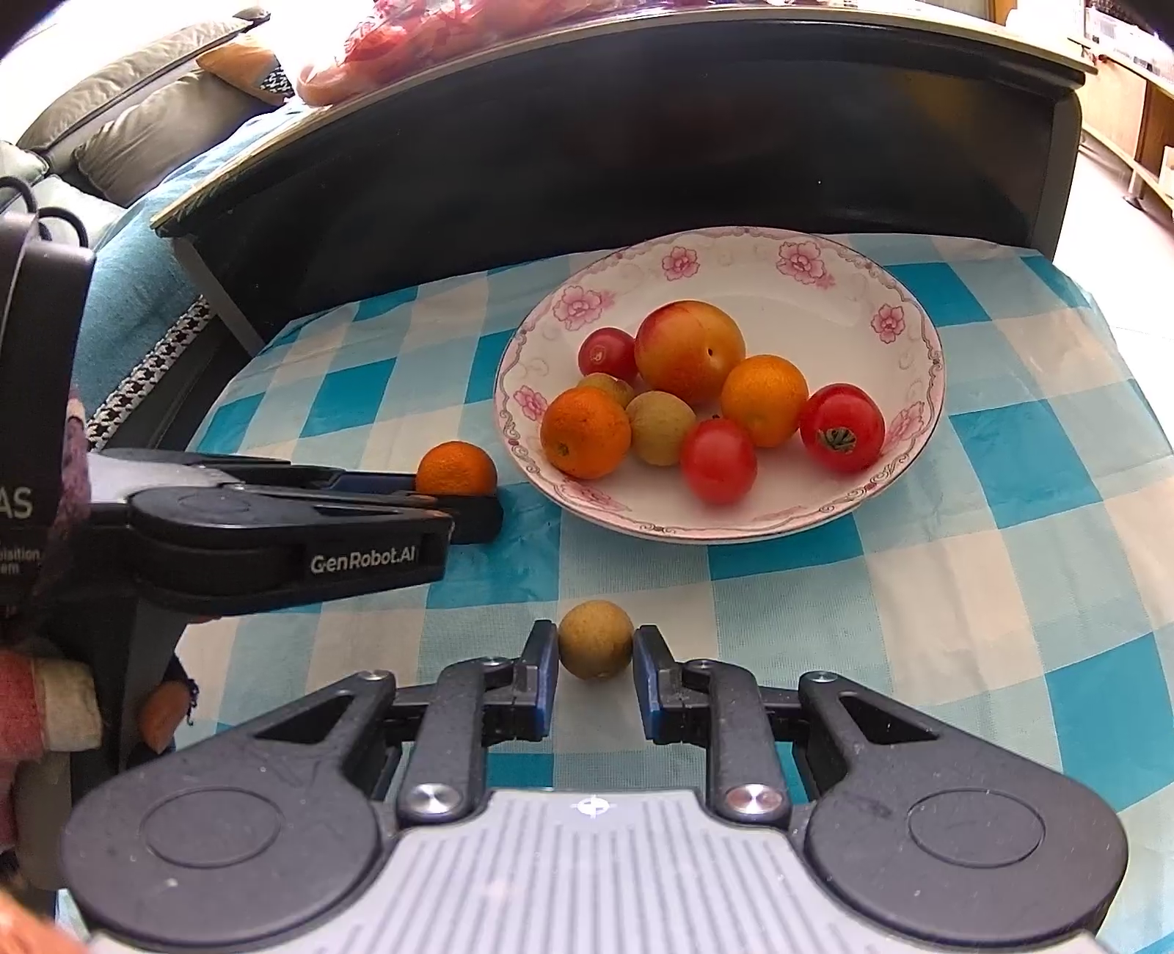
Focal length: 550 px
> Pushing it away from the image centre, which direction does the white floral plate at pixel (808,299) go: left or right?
Right
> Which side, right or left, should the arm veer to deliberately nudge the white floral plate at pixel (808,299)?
Right
